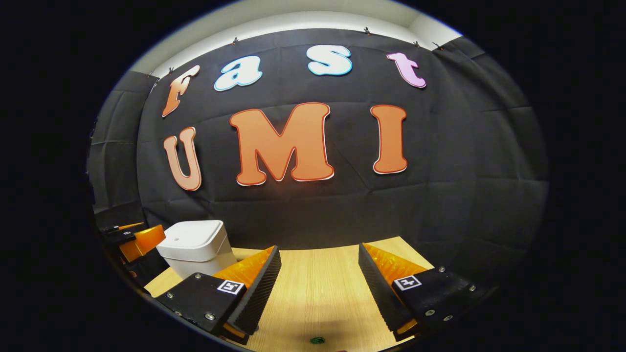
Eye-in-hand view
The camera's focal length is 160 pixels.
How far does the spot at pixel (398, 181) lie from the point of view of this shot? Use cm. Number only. 56.1
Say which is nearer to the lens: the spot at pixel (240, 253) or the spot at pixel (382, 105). spot at pixel (382, 105)
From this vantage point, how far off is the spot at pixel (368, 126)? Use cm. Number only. 52.5
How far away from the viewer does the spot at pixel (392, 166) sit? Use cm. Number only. 54.9
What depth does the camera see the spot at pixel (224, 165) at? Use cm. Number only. 56.2
